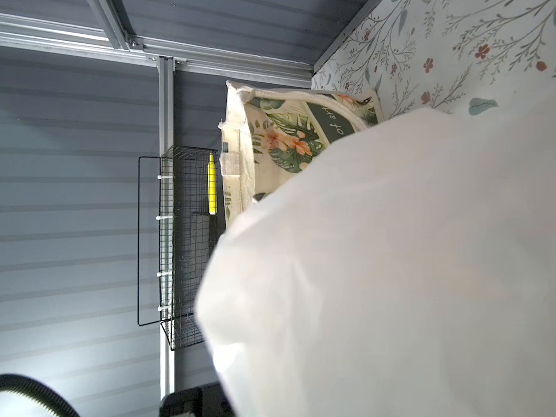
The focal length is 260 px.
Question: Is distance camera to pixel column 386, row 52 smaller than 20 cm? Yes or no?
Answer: no

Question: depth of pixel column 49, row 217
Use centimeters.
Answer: 60.5

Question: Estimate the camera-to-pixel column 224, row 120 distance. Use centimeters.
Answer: 69.8

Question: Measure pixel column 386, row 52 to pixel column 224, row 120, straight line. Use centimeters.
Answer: 43.2

